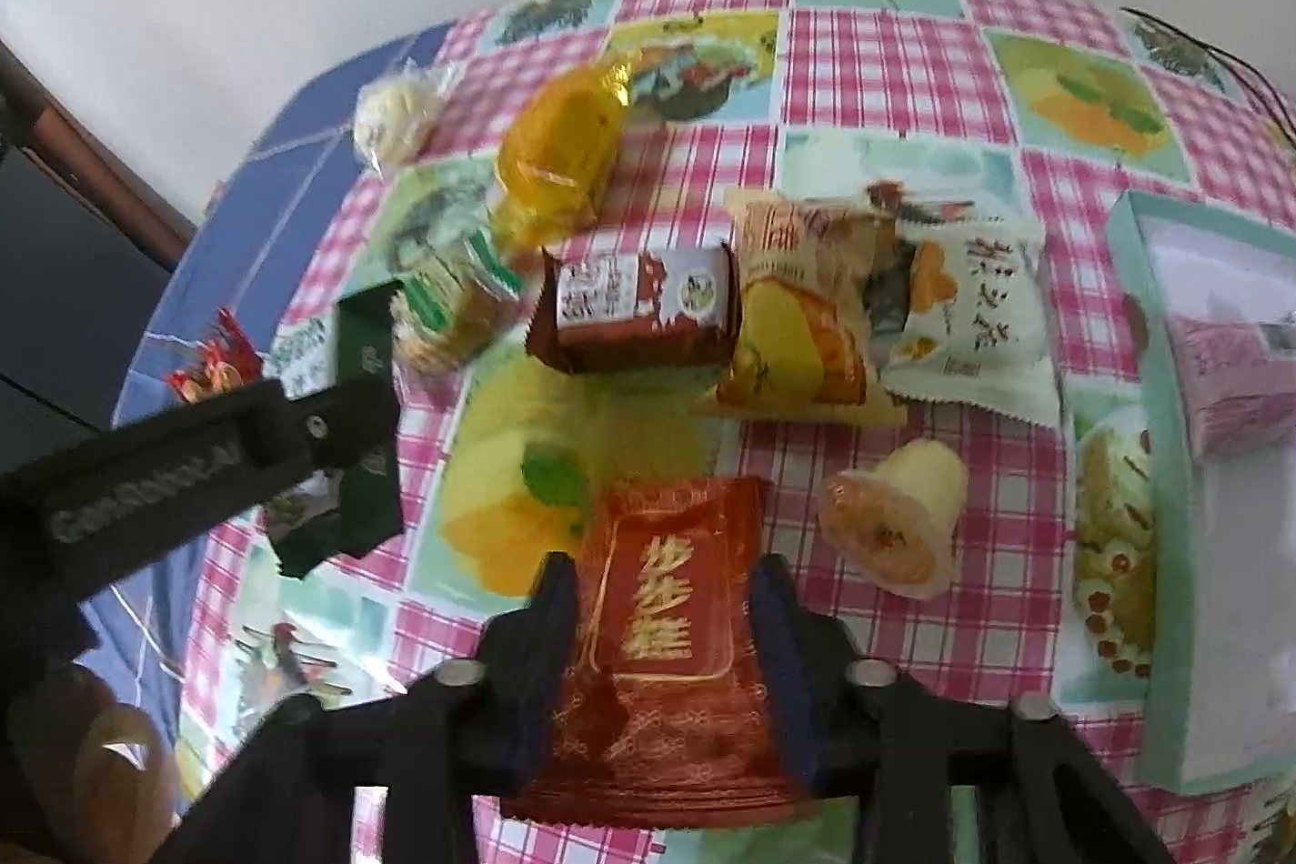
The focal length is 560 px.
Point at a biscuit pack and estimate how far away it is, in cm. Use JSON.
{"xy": [451, 310], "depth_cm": 22.1}
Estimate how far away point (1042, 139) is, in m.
0.203
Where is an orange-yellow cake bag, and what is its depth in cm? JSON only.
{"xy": [798, 316], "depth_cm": 16.2}
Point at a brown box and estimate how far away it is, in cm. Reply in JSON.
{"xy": [639, 312], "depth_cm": 19.4}
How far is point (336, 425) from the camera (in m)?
0.120
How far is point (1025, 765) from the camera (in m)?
0.052
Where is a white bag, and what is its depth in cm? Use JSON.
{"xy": [976, 316], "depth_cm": 16.8}
